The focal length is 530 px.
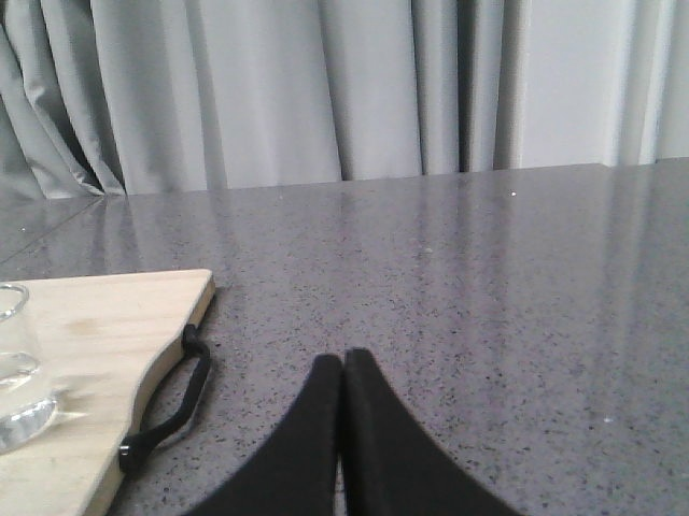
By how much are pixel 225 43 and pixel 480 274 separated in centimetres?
46.9

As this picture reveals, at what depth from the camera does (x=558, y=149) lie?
0.711 metres

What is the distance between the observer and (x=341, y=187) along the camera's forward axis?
684 millimetres

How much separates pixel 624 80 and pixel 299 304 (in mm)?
540

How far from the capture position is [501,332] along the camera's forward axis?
321 millimetres

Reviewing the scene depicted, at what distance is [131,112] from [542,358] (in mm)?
588

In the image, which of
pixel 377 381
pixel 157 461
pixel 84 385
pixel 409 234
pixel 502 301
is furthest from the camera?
pixel 409 234

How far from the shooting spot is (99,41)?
637mm

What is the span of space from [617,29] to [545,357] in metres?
0.537

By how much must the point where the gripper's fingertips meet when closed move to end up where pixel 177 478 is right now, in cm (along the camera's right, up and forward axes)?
(-7.3, -6.7, 10.8)

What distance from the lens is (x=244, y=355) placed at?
31.4 cm

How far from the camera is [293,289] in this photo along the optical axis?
0.396m

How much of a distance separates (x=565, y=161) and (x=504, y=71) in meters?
0.147

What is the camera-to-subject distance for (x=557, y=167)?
71.4 centimetres

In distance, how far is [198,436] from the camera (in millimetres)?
249

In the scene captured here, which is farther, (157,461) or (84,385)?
(84,385)

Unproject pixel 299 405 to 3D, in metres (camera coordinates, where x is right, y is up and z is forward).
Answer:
(-0.008, -0.027, 0.090)

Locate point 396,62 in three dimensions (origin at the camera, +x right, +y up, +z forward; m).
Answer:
(0.060, 0.230, 0.662)

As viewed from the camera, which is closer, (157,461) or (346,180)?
(157,461)

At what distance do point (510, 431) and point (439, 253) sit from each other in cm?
22.3

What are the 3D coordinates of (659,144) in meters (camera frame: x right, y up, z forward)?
(0.413, 0.136, 0.708)

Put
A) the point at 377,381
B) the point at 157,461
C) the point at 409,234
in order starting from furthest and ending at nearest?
the point at 409,234
the point at 157,461
the point at 377,381

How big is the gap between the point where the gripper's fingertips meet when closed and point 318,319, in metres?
0.234

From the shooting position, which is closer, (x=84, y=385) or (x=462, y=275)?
(x=84, y=385)

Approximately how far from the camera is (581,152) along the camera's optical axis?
0.713m

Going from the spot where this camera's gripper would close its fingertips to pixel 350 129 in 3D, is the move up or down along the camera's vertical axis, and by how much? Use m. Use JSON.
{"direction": "up", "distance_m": 0.188}

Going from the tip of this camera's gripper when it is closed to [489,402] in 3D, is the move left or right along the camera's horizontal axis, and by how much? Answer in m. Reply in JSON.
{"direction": "right", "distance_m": 0.068}
